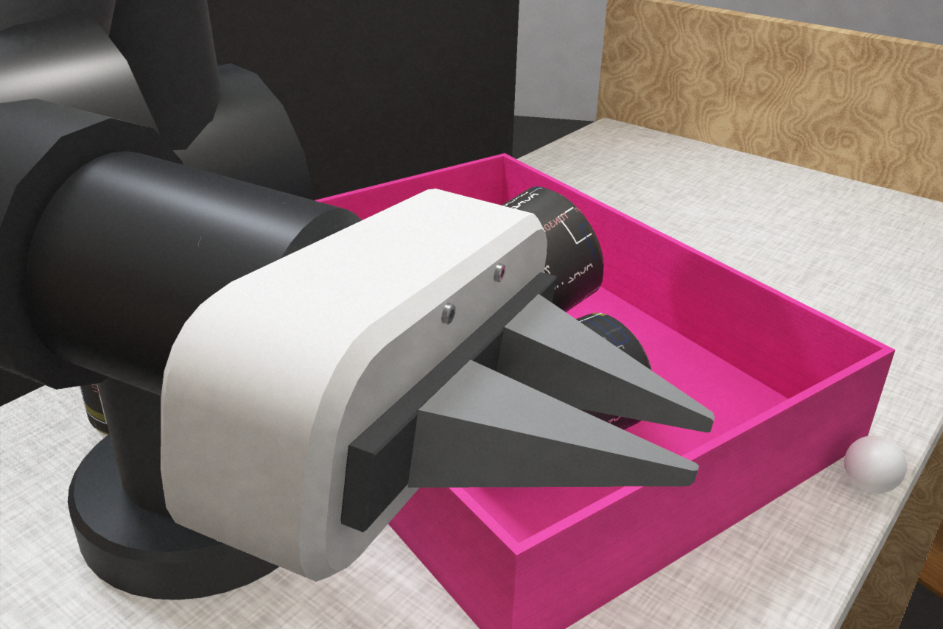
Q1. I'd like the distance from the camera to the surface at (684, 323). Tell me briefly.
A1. The camera is 27.2in from the surface at (684, 323).

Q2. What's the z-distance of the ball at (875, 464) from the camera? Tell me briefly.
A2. About 20.8in.

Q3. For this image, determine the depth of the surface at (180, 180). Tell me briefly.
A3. I'd say 9.3in.

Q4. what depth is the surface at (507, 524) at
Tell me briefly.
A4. Looks like 20.3in.

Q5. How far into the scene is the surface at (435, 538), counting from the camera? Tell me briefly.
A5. 18.4in from the camera.

